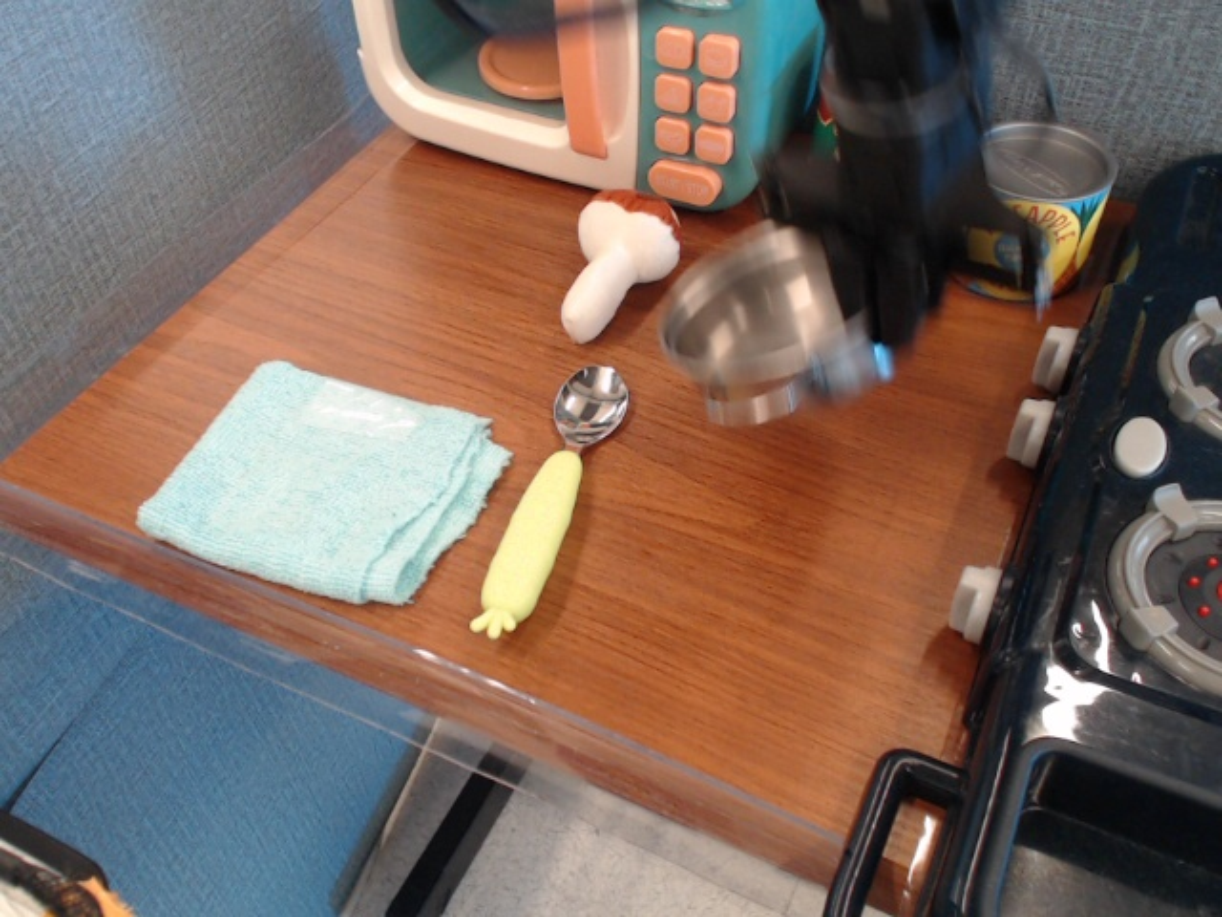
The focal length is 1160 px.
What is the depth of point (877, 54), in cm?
31.7
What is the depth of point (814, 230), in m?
0.398
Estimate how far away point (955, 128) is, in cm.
35.2
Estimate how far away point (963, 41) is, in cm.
31.0
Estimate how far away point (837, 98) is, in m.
0.330
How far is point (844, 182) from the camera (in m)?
0.362
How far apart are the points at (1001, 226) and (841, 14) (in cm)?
8.3
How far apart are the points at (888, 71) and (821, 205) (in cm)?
8.0
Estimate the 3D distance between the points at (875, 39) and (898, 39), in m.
0.007
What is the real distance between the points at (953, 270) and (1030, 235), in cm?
3.0
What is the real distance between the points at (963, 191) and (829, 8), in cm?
7.9
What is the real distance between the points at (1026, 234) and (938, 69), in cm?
5.7
